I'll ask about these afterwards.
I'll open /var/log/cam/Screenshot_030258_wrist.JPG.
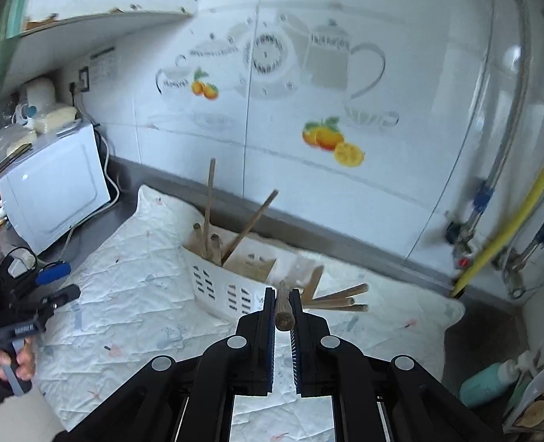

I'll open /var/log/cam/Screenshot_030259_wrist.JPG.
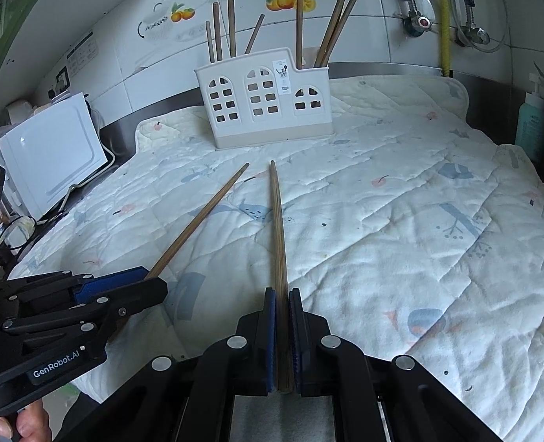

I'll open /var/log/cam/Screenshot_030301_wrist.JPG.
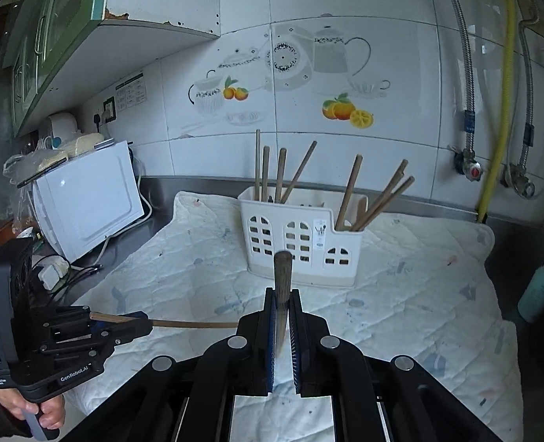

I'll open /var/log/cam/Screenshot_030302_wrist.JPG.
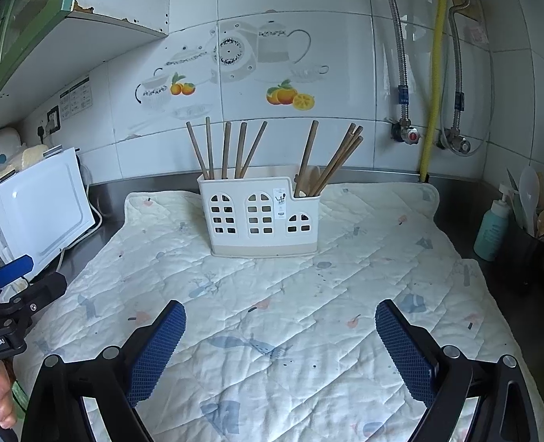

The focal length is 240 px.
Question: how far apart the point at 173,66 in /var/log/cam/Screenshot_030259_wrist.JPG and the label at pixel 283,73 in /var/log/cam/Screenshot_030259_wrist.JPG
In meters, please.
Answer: 0.359 metres

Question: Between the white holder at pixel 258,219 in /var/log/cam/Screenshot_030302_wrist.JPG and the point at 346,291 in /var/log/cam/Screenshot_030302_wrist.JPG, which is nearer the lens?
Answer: the point at 346,291 in /var/log/cam/Screenshot_030302_wrist.JPG

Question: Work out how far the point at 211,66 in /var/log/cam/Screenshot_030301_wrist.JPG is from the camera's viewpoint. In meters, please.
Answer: 0.473 metres

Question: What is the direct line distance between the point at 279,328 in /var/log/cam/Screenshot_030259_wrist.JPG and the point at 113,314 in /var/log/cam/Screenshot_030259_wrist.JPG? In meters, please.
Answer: 0.089 metres

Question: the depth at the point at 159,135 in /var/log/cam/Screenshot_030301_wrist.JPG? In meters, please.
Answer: 0.628 metres

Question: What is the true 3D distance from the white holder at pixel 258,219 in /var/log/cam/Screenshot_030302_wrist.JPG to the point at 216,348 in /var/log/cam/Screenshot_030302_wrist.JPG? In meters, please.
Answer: 0.208 metres

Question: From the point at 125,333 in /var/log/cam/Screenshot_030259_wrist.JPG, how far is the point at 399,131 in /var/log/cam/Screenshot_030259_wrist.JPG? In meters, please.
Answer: 0.414 metres

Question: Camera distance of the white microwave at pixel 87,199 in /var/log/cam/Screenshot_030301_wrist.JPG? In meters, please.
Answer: 0.501 metres

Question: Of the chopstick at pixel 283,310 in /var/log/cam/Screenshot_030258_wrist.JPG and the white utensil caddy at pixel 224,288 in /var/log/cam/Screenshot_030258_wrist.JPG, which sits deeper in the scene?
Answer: the white utensil caddy

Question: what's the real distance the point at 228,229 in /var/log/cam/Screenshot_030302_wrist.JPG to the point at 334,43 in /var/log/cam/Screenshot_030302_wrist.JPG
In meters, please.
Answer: 0.434 metres

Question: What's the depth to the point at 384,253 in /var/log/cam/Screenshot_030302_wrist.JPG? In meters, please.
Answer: 0.402 metres

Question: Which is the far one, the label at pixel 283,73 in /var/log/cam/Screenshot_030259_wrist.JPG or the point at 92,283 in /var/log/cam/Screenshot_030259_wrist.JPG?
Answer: the label at pixel 283,73 in /var/log/cam/Screenshot_030259_wrist.JPG

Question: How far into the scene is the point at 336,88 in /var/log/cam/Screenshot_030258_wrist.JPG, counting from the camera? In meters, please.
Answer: 0.294 metres

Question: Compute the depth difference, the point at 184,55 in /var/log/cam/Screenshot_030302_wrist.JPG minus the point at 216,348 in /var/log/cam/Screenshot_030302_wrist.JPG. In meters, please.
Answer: 0.179 metres

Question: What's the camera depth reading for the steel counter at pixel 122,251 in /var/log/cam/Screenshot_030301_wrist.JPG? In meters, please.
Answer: 0.554 metres

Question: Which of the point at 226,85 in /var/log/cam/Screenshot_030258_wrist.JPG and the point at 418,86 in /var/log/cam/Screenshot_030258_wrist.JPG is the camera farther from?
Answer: the point at 226,85 in /var/log/cam/Screenshot_030258_wrist.JPG

